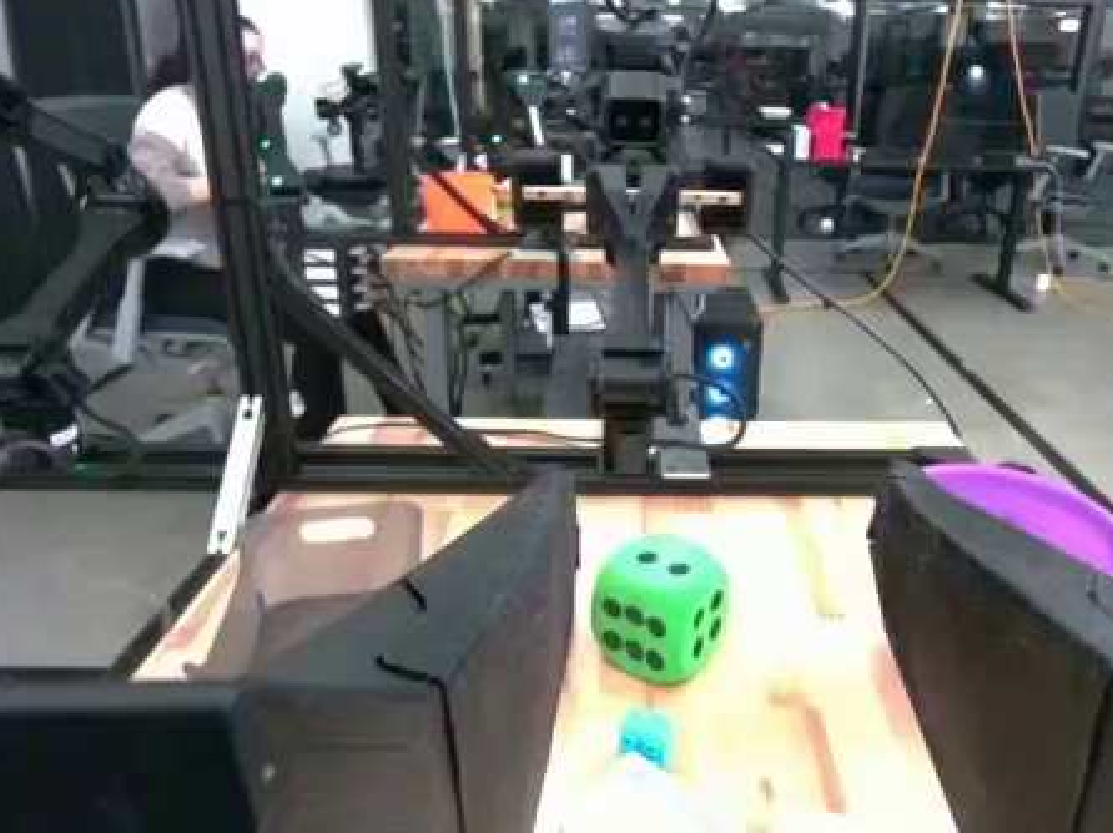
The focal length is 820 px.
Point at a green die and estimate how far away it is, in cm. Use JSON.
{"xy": [657, 612], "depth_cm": 56.3}
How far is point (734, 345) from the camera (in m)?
2.345
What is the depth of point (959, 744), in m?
0.082
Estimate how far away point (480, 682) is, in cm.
6.6
